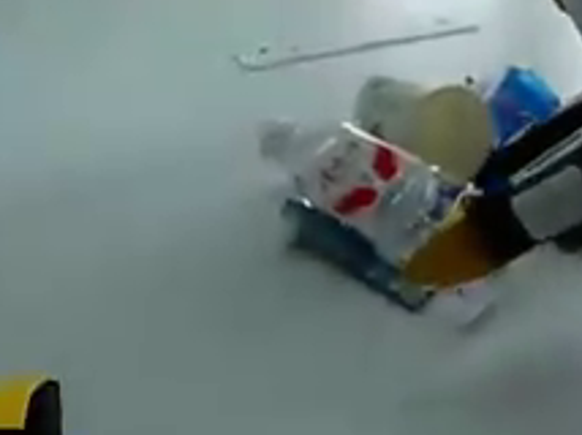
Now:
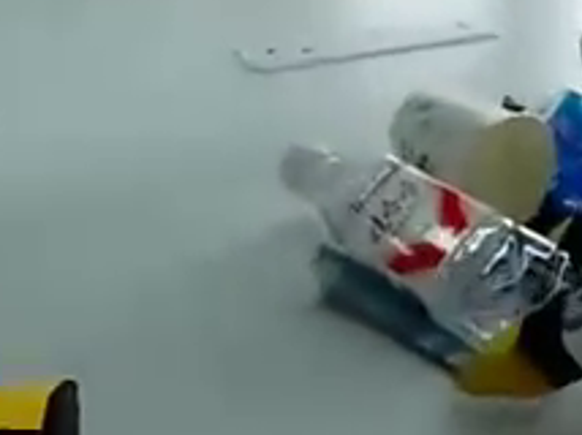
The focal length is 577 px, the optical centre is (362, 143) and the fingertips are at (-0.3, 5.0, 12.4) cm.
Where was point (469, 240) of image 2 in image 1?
[399, 183]
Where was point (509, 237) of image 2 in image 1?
[435, 180]
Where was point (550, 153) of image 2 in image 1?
[491, 124]
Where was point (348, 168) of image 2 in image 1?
[314, 137]
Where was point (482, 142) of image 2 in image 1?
[423, 108]
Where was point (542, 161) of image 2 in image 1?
[483, 130]
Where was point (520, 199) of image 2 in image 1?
[462, 159]
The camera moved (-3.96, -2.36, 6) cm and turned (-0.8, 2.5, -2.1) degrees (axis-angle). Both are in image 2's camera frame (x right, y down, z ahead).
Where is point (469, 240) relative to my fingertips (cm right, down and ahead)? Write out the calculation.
In image 1: (399, 183)
Lens distortion: small
Corrected for the turn = (399, 183) rotated by (0.8, -2.5, 2.1) degrees = (372, 176)
Disparity in x = 372 - 469 = -97 px
Pixels from centre = 372 - 362 = 10 px
Depth = (focal length · move right - pixels from centre · move ahead) / disparity = (577 · (-3.96) - 10 · 6) / (-97) = (-2284.92 - 60) / (-97) = -2344.92 / (-97) = 24.2 cm
Right of the camera = (x - centre x) · depth / focal length = (469 - 362) · 24.2 / 577 = 4.5 cm
Down from the camera = (y - centre y) · depth / focal length = (240 - 143) · 24.2 / 577 = 4.1 cm
From the fingertips = (right, down, depth) - fingertips = (4.5, 4.1, 24.2) - (-0.3, 5.0, 12.4) = (4.8, -0.9, 11.8) cm
If I closed now, would that point be between the fingertips? no
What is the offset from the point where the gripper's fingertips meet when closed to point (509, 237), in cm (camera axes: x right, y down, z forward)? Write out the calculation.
In image 1: (435, 180)
Lens distortion: small
Corrected for the turn = (435, 180) rotated by (0.8, -2.5, 2.1) degrees = (408, 174)
Disparity in x = 408 - 509 = -101 px
Pixels from centre = 408 - 362 = 46 px
Depth = (focal length · move right - pixels from centre · move ahead) / disparity = (577 · (-3.96) - 46 · 6) / (-101) = (-2284.92 - 276) / (-101) = -2560.92 / (-101) = 25.4 cm
Right of the camera ≈ 6.7 cm
Down from the camera ≈ 4.3 cm
From the fingertips = (right, down, depth) - fingertips = (6.7, 4.3, 25.4) - (-0.3, 5.0, 12.4) = (7.0, -0.7, 13.0) cm
If I closed now, would that point be between the fingertips? no
